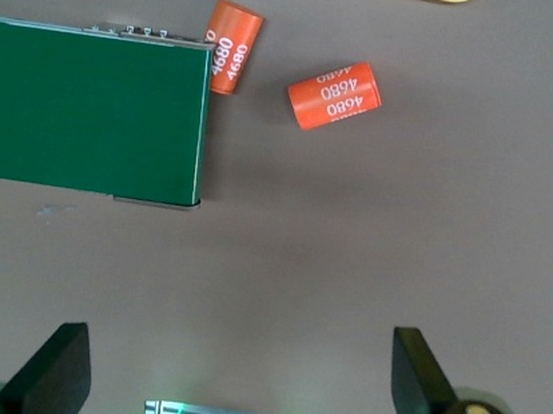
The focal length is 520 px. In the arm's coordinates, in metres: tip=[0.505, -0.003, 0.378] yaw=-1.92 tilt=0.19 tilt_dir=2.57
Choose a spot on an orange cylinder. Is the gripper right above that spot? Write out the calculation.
Orange cylinder: pixel (331, 96)
Spot straight below the gripper: (281, 98)
Gap right in the picture ≈ 0.050 m
Gap up in the picture ≈ 0.010 m
Picture right, in the arm's axes = (cos(yaw), sin(yaw)) = (cos(-1.92), sin(-1.92)) = (-0.342, -0.940)
Picture up, in the arm's axes = (-sin(yaw), cos(yaw)) = (0.940, -0.342)
Move = gap right × picture right + gap up × picture up = 0.050 × (-0.342, -0.940) + 0.010 × (0.940, -0.342) = (-0.008, -0.050) m
New position = tip + move = (0.505, -0.003) + (-0.008, -0.050) = (0.497, -0.053) m
Distance to move = √((-0.008)² + (-0.050)²) = 0.051 m
Lined up (within 0.02 m)? 0.051 ≥ 0.02, so no
